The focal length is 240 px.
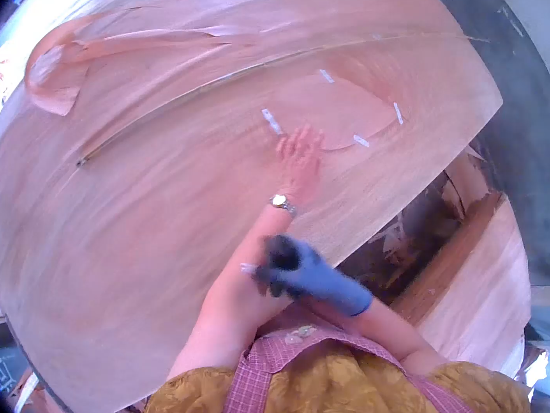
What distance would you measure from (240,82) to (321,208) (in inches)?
13.99

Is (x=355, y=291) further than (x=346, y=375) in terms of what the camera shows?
Yes

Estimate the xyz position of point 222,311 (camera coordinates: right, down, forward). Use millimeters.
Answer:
(-72, 134, 285)

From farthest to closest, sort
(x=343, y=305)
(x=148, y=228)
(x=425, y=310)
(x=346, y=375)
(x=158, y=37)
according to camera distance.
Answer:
(x=425, y=310)
(x=158, y=37)
(x=148, y=228)
(x=343, y=305)
(x=346, y=375)

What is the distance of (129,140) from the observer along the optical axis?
44.7 cm

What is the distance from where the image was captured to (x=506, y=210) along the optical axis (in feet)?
3.09

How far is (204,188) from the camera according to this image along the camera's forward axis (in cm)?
48.7

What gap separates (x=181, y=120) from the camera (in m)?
0.47

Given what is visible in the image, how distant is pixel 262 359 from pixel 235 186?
13.94 inches

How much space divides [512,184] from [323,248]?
2.01 meters

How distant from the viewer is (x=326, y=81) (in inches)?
21.38

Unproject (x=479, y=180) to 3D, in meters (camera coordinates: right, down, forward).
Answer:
(1.754, -0.235, 1.510)

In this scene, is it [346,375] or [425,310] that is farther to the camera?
[425,310]

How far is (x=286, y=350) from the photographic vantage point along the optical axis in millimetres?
246

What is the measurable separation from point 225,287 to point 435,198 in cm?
165.1

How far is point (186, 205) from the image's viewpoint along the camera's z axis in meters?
0.48

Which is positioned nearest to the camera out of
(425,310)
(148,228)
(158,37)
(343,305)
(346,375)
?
(346,375)

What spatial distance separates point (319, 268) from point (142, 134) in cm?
44.7

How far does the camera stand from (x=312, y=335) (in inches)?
10.54

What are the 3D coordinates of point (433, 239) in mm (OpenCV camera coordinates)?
(1061, 228, 1357)

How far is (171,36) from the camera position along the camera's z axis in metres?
0.52

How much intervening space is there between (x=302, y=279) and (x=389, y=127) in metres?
0.49
